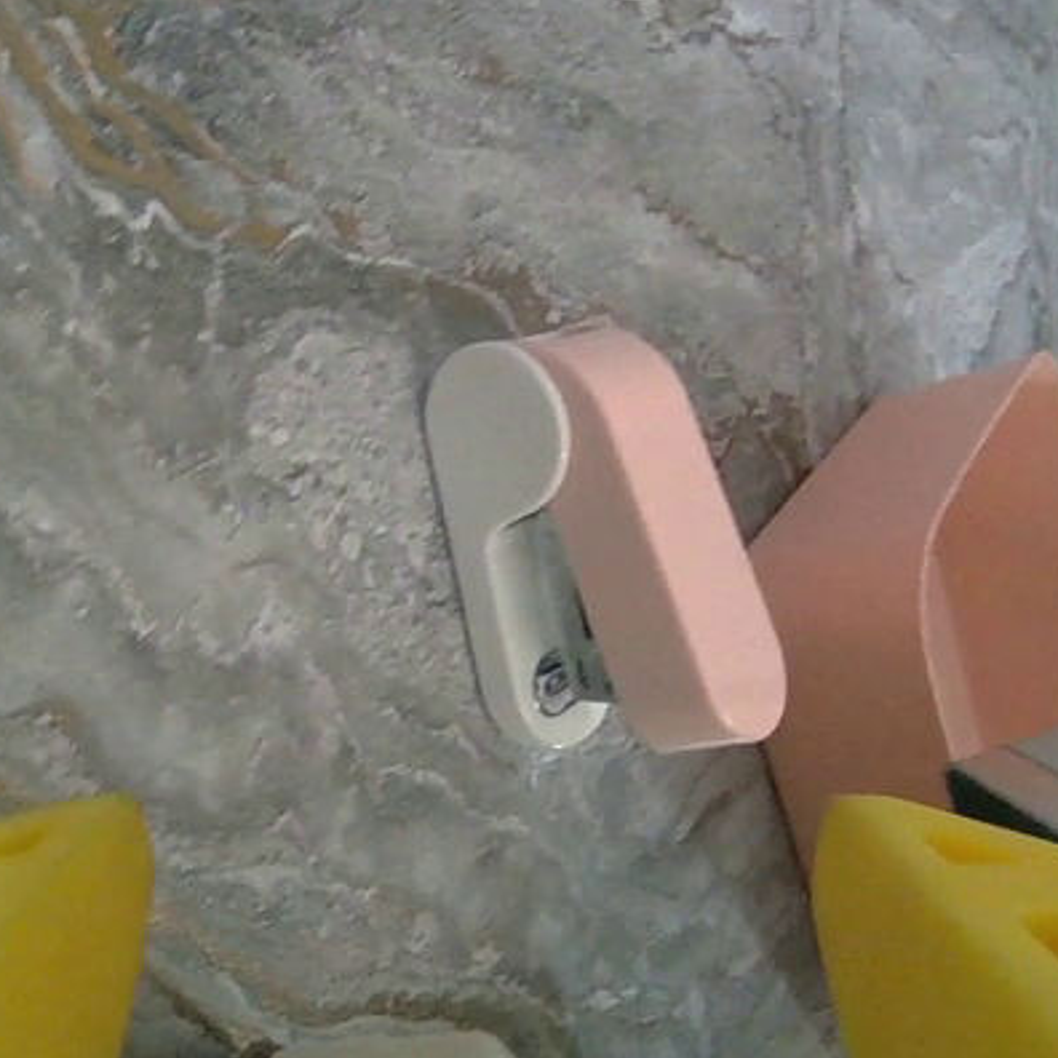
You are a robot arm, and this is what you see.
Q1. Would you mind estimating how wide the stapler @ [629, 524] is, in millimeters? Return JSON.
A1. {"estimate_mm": 42}

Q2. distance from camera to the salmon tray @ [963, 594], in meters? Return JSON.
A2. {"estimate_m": 0.32}

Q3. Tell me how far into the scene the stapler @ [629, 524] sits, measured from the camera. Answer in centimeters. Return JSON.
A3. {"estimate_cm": 14}

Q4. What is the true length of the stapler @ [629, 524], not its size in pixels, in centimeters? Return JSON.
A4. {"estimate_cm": 6}

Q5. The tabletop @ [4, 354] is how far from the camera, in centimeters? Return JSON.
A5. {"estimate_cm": 11}

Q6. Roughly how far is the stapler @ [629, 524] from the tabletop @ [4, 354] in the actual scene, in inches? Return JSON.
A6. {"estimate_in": 3}

